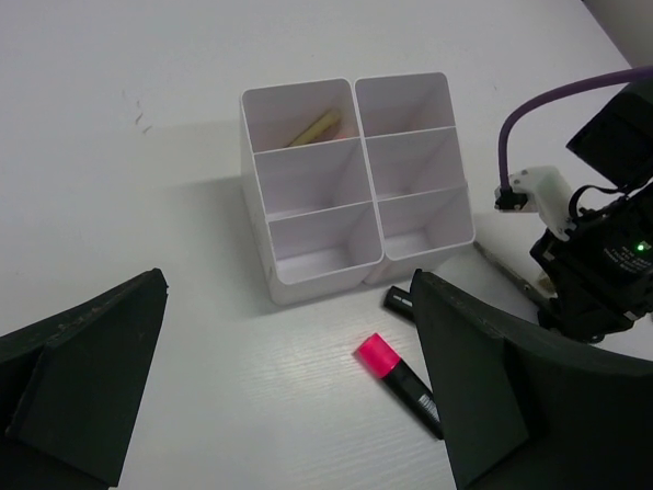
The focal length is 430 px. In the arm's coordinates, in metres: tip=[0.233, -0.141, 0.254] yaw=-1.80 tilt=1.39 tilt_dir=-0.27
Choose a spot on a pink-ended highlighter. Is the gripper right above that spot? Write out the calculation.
Pink-ended highlighter: at (381, 359)
Where the gripper would land: (240, 392)
Offset right in the image ≈ 0.120 m
Offset up in the image ≈ 0.027 m
Image right, in the arm's axes = (cos(yaw), sin(yaw)) = (cos(-1.80), sin(-1.80)) = (-0.227, -0.974)
Image up, in the arm's axes = (-sin(yaw), cos(yaw)) = (0.974, -0.227)
Move = offset right · image right + offset up · image up = 0.120 · (-0.227, -0.974) + 0.027 · (0.974, -0.227) = (-0.001, -0.123) m
New position = tip + move = (0.233, -0.141) + (-0.001, -0.123) = (0.232, -0.264) m
Distance to move = √((-0.001)² + (-0.123)²) = 0.123 m
Lined up (within 0.02 m)? 0.123 ≥ 0.02, so no
